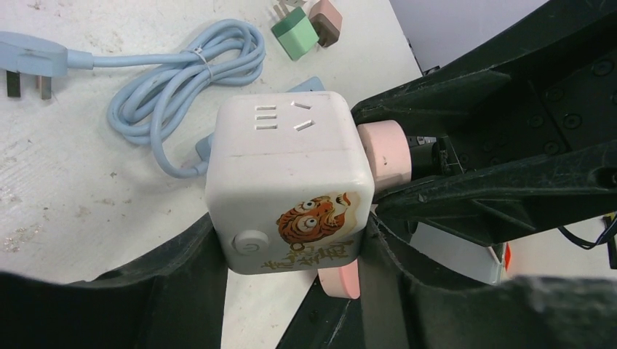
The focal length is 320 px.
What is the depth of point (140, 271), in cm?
7.7
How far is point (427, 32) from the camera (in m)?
0.664
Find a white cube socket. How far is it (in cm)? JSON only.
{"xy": [289, 185], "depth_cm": 10.0}
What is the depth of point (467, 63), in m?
0.137
